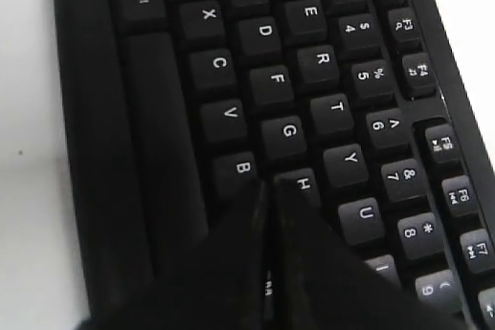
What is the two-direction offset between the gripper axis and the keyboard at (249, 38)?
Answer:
0.6 centimeters left / 3.7 centimeters up
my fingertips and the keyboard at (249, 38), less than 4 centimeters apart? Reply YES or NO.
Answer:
NO
